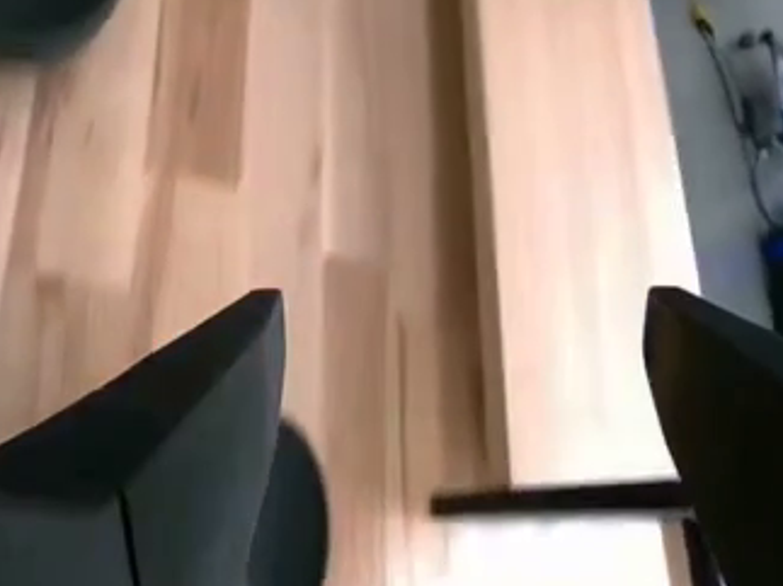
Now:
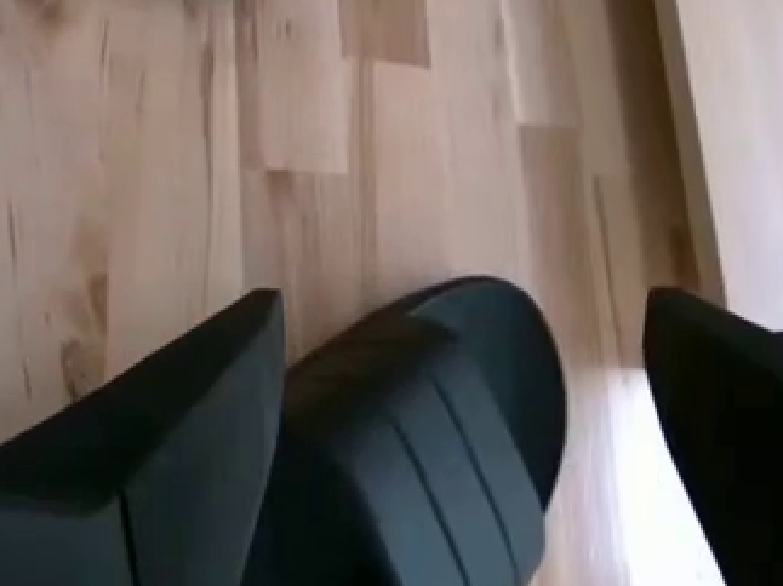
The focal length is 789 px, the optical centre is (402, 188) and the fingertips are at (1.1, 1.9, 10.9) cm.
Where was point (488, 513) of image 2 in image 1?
out of view
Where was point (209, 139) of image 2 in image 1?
out of view
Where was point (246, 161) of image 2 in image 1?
[14, 261]
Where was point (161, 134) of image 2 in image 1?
out of view
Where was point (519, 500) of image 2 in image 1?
out of view
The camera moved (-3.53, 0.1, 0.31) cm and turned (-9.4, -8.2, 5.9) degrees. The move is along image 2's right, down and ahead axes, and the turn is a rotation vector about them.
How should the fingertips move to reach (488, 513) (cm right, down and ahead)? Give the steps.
Match in image 1: out of view, so can't triangulate
Depth by eye ≈ 22.5 cm
Right of the camera = (x − centre x) × depth ÷ focal length = (488 − 402) × 22.5 ÷ 789 = 2.5 cm
Down from the camera = (y − centre y) × depth ÷ focal length = (513 − 188) × 22.5 ÷ 789 = 9.3 cm
Offset = (right, down, depth) − fingertips = (2.5, 9.3, 22.5) − (1.1, 1.9, 10.9) = (1.4, 7.4, 11.6) cm
Would closing now pinch that exact spot? no
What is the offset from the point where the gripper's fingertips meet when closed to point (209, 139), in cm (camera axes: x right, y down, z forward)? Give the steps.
Match in image 1: out of view, so can't triangulate
Depth by eye ≈ 26.9 cm
Right of the camera = (x − centre x) × depth ÷ focal length = (209 − 402) × 26.9 ÷ 789 = -6.6 cm
Down from the camera = (y − centre y) × depth ÷ focal length = (139 − 188) × 26.9 ÷ 789 = -1.7 cm
Offset = (right, down, depth) − fingertips = (-6.6, -1.7, 26.9) − (1.1, 1.9, 10.9) = (-7.7, -3.6, 16.0) cm
Would closing now pinch that exact spot? no
